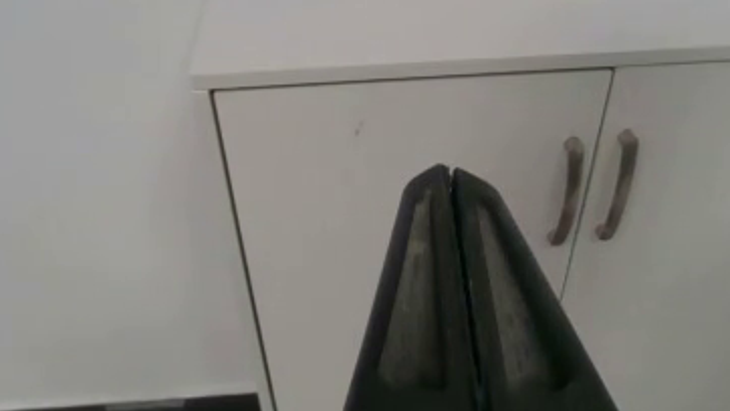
depth at the spot at (51, 405) ... 104.2 cm.
closer: the spot at (117, 337) or the spot at (247, 174) ... The spot at (247, 174).
depth to the spot at (370, 105) ... 42.2 cm.
depth excess of the spot at (91, 299) over the spot at (535, 103) ... 46.6 cm.
straight-line distance the spot at (535, 103) to the spot at (519, 166) ... 5.3 cm.
distance from camera to the spot at (519, 166) ... 46.6 cm.
the spot at (91, 299) to the spot at (247, 174) straight line ... 55.3 cm.
